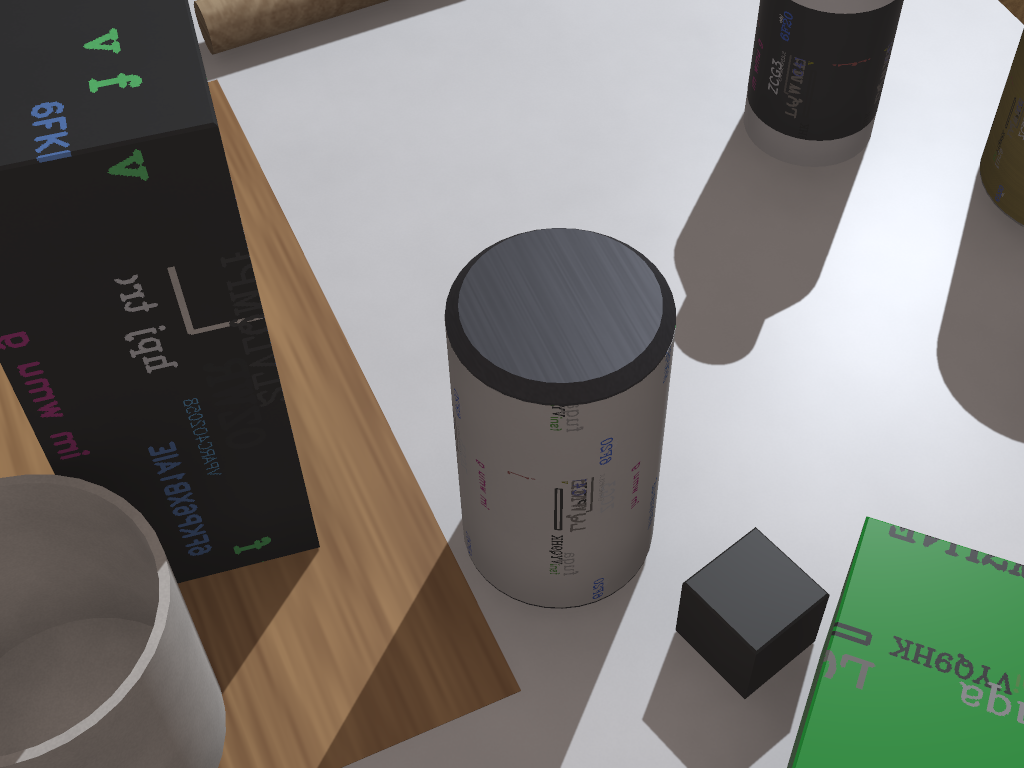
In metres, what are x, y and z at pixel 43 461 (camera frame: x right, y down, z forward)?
(-0.172, 0.028, 0.520)

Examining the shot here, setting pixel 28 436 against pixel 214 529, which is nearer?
pixel 214 529

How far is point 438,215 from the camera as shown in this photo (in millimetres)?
593

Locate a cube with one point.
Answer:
(750, 612)

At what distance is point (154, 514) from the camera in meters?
0.452

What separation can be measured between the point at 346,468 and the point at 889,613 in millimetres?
214

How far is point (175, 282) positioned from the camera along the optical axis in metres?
0.376

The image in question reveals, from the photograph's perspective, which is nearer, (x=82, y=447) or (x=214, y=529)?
(x=82, y=447)

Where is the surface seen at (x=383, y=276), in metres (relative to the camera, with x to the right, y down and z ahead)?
(-0.052, -0.043, 0.573)

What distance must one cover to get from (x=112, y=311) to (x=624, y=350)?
0.138m

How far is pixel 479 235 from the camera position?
23.06 inches

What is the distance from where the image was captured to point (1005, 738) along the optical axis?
355mm

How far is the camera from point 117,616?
47.4 cm

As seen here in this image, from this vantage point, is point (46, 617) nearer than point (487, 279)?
No

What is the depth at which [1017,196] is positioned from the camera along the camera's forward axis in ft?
1.872

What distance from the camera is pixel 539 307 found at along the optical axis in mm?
400

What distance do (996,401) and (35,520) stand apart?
34.1 cm

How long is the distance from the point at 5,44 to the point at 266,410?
0.128m
